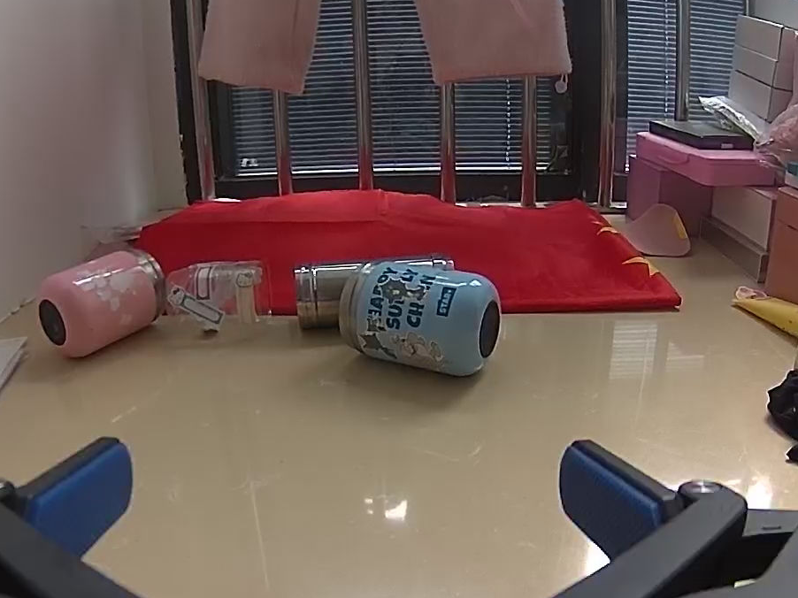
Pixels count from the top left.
[request] How wide does the pink cup at <97, 303> measure?
a. 13.8 centimeters b. 4.7 centimeters c. 8.1 centimeters
[reply] c
[request] Quick one: the pink cup at <97, 303> or the red cloth, which is farther out from the camera?
a. the pink cup b. the red cloth
[reply] b
